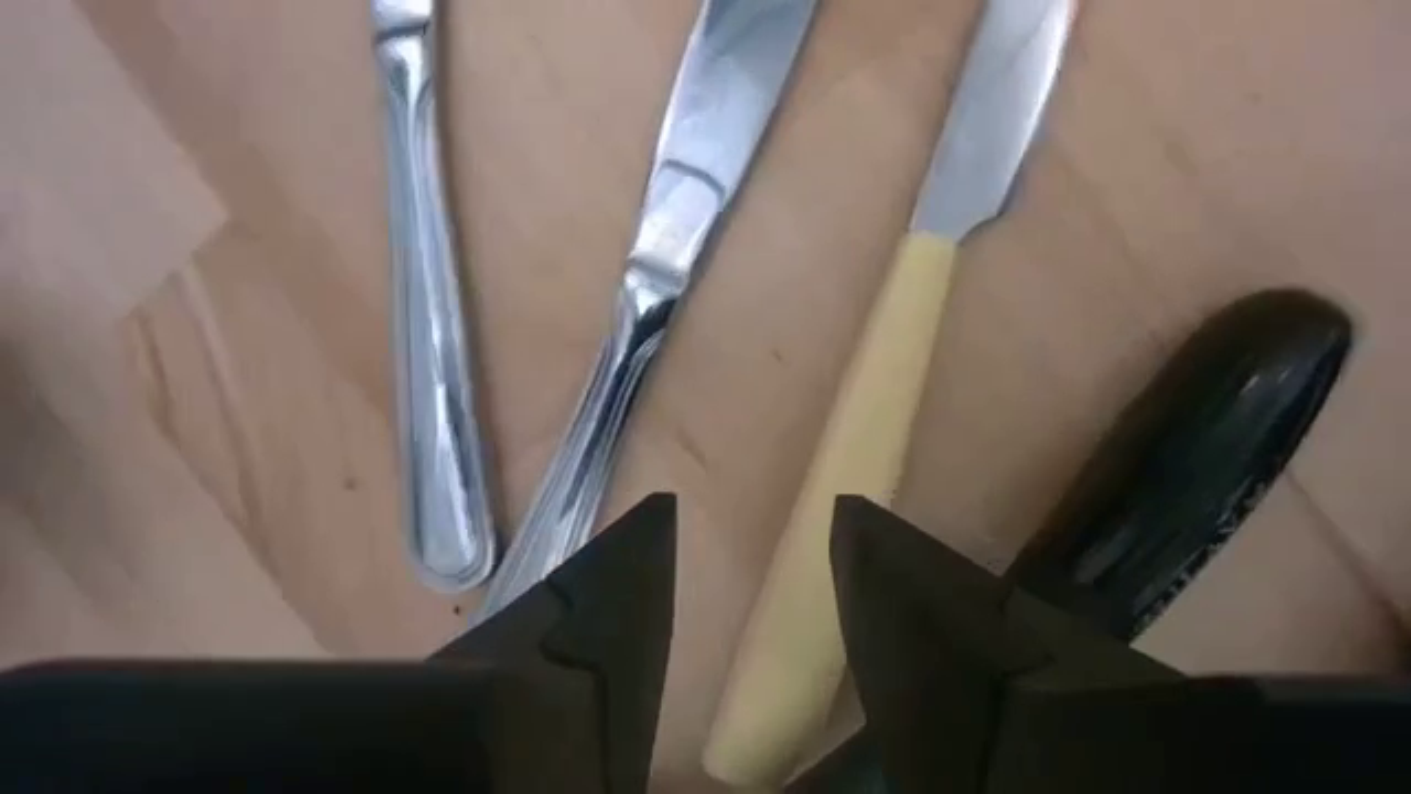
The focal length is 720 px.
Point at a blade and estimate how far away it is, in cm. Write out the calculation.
Location: (1021, 34)
Endpoints: (954, 101), (1037, 129)
Apparent size = √((1037 - 954)² + (129 - 101)²) = 88 px
Physical size ≈ 1.5 cm
Distance = focal length · physical size / apparent size = 720 · 1.5 / 88 = 12.3 cm
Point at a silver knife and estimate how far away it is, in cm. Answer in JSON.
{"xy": [746, 36], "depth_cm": 13.0}
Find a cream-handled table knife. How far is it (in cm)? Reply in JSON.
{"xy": [785, 676], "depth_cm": 13.0}
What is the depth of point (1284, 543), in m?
0.124
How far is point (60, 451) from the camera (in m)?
0.164
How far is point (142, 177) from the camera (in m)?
0.153
